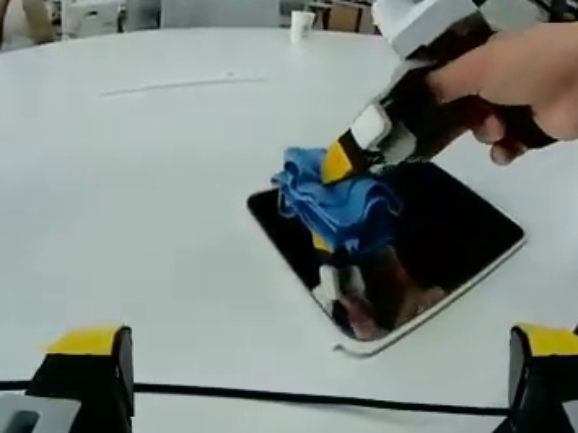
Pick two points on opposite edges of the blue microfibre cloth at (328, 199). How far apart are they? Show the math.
Actual size ≈ 10.8 cm
Edge pixels: (278, 173), (391, 233)
Apparent size = √((391 − 278)² + (233 − 173)²) = 128 px
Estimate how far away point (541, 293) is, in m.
0.256
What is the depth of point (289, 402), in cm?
16.6
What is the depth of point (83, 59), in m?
0.681
